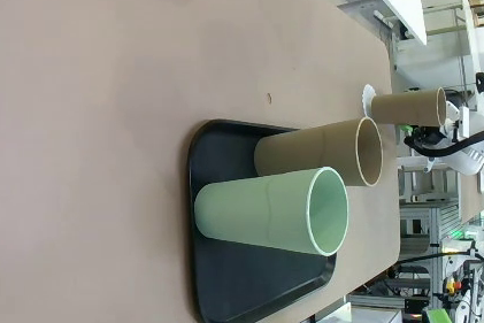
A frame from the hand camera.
width of the green cup less than 0.05 m? Answer yes or no.
=> No.
To get to the tray located at (245, 282), what vertical direction in the photo does the green cup need to move in?
=> Down.
